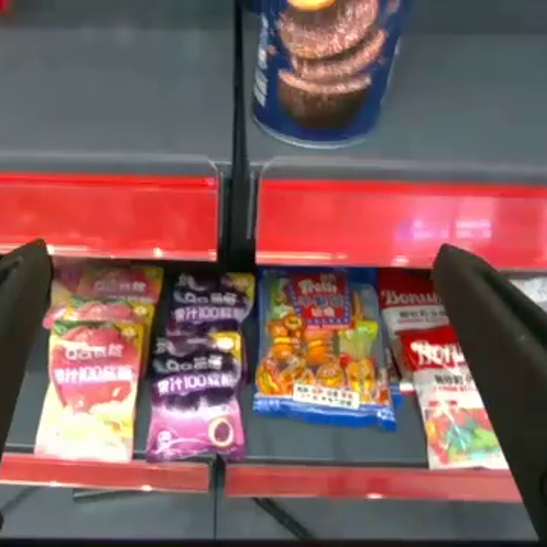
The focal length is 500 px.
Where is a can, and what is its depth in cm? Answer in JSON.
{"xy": [327, 38], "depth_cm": 19.9}
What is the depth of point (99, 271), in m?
0.69
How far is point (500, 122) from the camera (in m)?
0.25
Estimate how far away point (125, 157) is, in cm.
23.3
